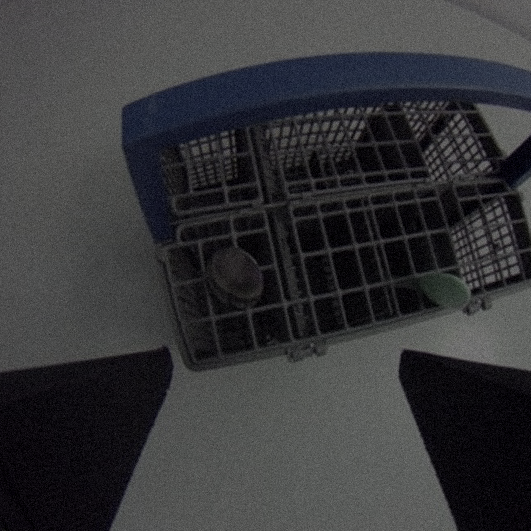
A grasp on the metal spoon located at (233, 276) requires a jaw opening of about 1 inch.
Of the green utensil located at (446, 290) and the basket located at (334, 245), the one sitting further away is the basket.
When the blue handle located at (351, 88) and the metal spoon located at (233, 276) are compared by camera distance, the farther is the metal spoon.
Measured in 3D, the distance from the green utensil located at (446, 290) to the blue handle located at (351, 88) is 4 inches.
